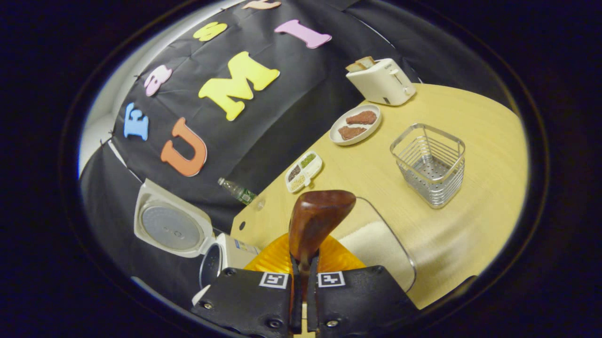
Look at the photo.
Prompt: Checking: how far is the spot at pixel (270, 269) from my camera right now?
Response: 7.5 cm

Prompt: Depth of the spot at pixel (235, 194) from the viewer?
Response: 54.7 cm

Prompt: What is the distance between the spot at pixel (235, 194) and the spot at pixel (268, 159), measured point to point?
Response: 26.7 cm

